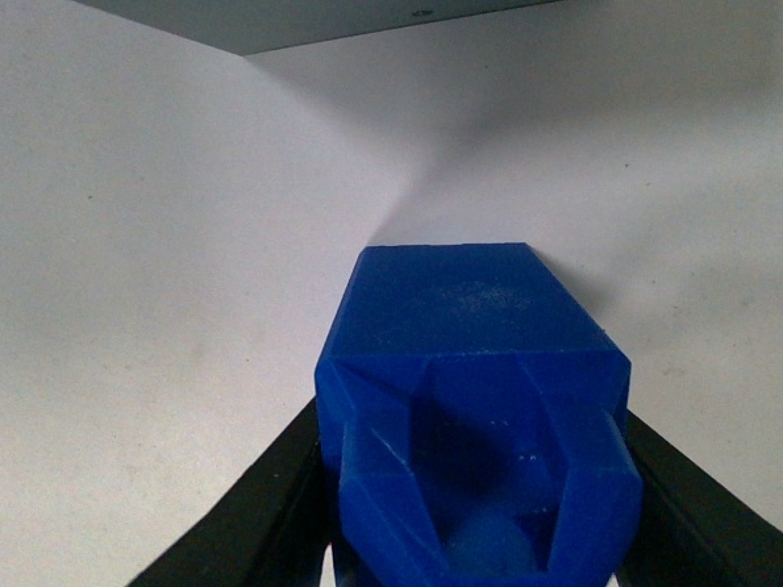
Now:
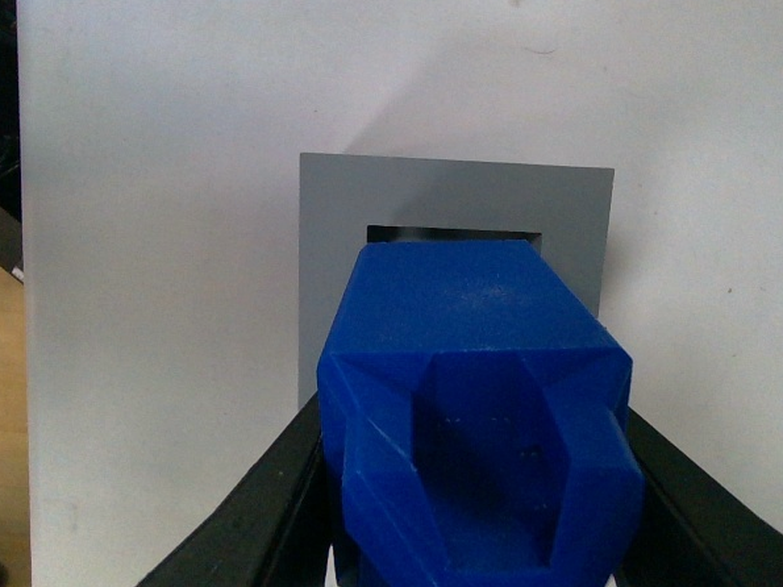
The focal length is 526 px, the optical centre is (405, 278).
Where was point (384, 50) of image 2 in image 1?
out of view
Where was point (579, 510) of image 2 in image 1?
on the gripper
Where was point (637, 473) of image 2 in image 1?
on the gripper
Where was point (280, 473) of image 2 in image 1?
on the gripper
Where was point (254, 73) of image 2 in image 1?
out of view
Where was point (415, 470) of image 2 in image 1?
on the gripper
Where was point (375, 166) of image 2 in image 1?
out of view
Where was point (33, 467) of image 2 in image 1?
out of view
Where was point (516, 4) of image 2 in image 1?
out of view
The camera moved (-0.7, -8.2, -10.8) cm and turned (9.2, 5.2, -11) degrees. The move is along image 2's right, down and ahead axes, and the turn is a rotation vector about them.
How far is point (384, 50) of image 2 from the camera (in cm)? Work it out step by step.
In image 1: out of view, so can't triangulate
Depth ≈ 22.4 cm
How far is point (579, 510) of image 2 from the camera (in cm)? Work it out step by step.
In image 1: it moves with the camera, so can't triangulate
Depth ≈ 6.2 cm
